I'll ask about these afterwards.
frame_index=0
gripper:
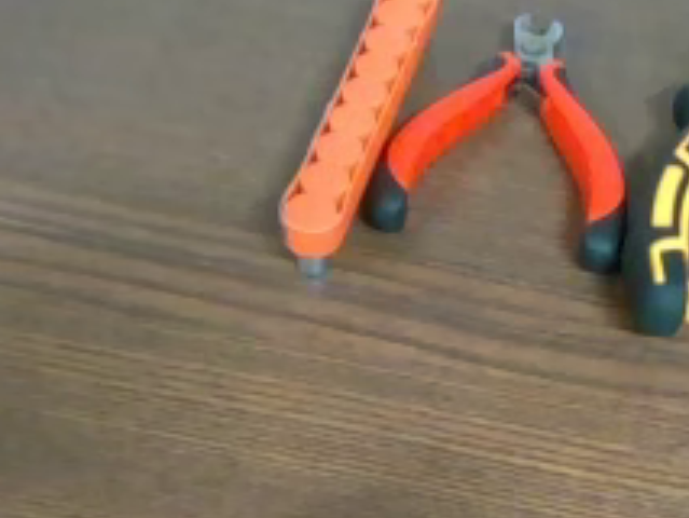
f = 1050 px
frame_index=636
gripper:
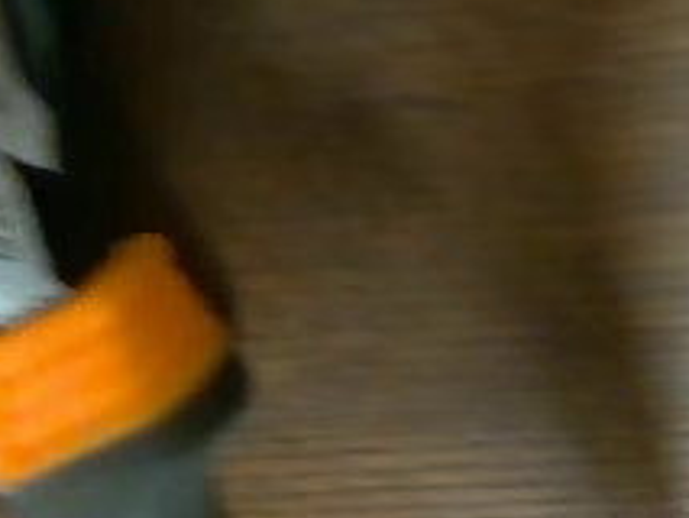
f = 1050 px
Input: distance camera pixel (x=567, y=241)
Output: 0.091m.
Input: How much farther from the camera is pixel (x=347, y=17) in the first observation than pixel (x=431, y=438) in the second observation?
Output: 0.267m.
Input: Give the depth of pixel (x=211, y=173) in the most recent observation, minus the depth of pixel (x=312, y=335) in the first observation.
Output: -0.177m.
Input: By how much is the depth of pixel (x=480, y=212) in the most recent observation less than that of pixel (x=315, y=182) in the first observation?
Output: 0.196m.
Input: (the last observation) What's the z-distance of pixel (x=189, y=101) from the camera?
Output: 0.093m.
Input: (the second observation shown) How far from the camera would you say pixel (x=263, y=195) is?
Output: 0.095m.
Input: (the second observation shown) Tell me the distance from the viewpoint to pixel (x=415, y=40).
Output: 0.087m.
